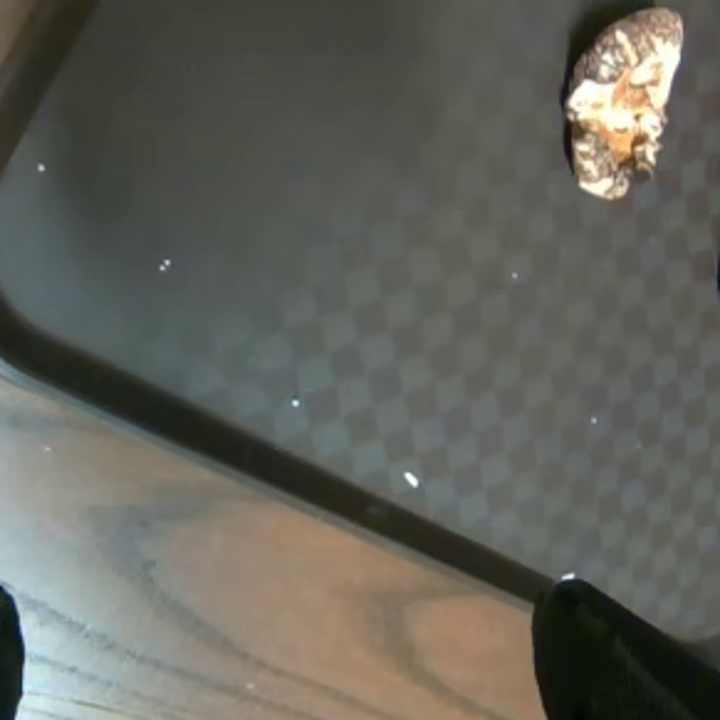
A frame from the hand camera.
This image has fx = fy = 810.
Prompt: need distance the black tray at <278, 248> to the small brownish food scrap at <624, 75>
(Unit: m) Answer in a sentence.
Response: The distance from the black tray at <278, 248> to the small brownish food scrap at <624, 75> is 0.134 meters.

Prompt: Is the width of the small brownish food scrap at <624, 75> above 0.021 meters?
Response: yes

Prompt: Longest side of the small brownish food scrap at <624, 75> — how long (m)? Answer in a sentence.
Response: The span of the small brownish food scrap at <624, 75> along its longest direction is 0.062 meters.

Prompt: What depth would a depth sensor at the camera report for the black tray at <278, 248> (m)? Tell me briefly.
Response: The depth of the black tray at <278, 248> is 0.270 meters.

